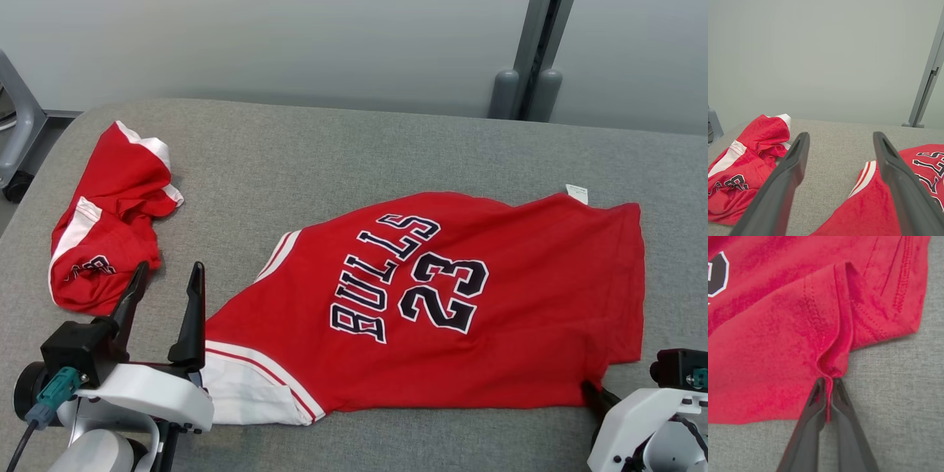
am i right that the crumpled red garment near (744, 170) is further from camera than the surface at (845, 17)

no

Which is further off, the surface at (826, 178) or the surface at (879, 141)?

surface at (826, 178)

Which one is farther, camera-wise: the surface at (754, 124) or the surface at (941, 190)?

surface at (754, 124)

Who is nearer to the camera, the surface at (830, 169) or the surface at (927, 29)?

surface at (830, 169)

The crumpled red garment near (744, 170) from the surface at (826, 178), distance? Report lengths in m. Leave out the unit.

0.129

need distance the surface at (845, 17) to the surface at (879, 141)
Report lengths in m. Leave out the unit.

0.616

